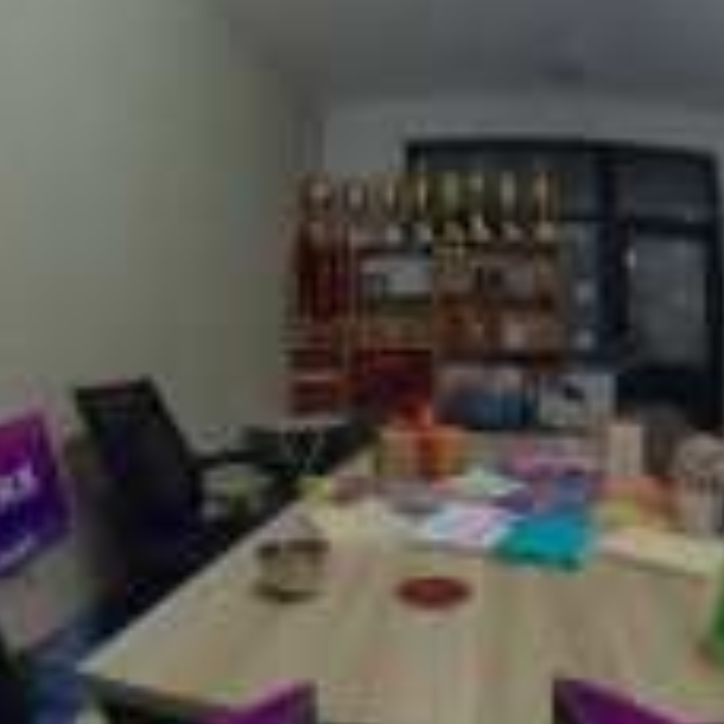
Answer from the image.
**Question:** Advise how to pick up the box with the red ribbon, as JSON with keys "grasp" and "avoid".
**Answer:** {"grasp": "hold the box by two opposite sides", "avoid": "pulling on or crushing the bow"}

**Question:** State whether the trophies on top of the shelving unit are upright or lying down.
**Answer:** Upright

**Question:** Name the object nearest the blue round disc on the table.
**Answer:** The round disc on the table is dark red, not blue, and the nearest object to it is the metallic-looking bowl or the papers.

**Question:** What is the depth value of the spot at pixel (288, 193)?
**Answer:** 3.71 m

